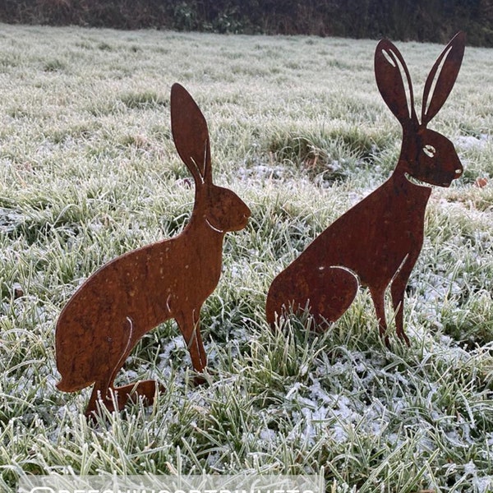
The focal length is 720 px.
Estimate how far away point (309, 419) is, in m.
1.01
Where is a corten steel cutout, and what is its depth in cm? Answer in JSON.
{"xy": [149, 281], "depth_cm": 95.3}
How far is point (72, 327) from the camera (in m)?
0.91
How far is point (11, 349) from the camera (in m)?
1.09
